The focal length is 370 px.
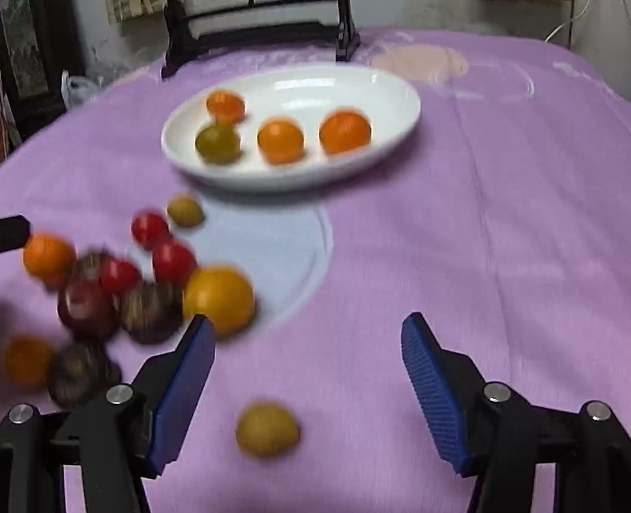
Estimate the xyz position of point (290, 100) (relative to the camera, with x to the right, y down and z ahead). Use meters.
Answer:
(-0.029, -0.184, 0.409)

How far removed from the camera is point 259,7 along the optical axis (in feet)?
1.775

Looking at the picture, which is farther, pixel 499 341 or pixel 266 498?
pixel 499 341

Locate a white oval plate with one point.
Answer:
(387, 134)

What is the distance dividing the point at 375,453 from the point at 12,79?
7.059 feet

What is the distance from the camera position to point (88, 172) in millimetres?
357

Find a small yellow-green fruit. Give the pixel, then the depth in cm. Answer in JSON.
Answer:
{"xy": [267, 430], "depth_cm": 13.8}

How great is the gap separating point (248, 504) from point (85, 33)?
189.7 cm

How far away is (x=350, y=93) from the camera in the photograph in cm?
39.7

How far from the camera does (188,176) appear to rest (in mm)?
324

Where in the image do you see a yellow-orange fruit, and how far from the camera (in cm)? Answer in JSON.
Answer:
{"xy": [219, 301], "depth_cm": 18.1}

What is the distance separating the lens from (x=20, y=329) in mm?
207

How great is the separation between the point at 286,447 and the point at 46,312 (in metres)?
0.205

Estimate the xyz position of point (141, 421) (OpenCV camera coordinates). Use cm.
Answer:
(-3.8, 3.8, 7.0)

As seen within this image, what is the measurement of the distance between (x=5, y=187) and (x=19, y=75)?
5.171 ft

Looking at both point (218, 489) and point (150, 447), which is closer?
point (150, 447)

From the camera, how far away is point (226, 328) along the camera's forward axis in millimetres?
186

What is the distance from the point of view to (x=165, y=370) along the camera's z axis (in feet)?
0.283

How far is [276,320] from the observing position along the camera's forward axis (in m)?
0.203

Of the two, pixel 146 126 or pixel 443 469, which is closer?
pixel 443 469
